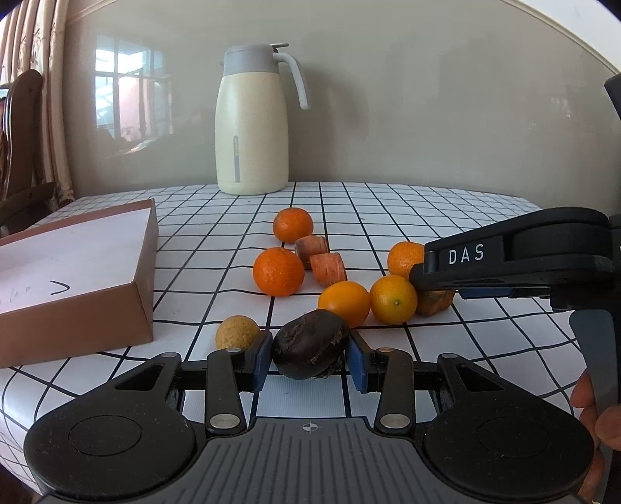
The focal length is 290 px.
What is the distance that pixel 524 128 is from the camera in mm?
515

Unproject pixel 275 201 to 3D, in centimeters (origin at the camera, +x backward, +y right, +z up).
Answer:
(-45.0, -5.5, 10.6)

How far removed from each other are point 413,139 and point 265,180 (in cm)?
33.5

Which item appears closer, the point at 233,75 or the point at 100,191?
the point at 233,75

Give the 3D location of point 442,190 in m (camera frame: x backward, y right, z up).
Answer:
(-0.551, 0.277, 0.163)

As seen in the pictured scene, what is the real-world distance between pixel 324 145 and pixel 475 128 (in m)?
0.358

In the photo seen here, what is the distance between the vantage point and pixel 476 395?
0.065 meters

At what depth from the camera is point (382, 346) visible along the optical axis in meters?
0.175

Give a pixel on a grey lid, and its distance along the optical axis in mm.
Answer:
[250,60], 378 mm

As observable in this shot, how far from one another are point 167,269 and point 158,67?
539 mm

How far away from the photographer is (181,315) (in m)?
0.199

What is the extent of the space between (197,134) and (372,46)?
0.420 meters

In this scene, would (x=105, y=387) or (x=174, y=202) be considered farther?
(x=174, y=202)

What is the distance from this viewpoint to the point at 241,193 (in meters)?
0.476

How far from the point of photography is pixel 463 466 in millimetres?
42

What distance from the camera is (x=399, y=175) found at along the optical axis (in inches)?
23.33

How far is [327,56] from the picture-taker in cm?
47.6

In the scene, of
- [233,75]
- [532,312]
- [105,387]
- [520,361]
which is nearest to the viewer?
[105,387]
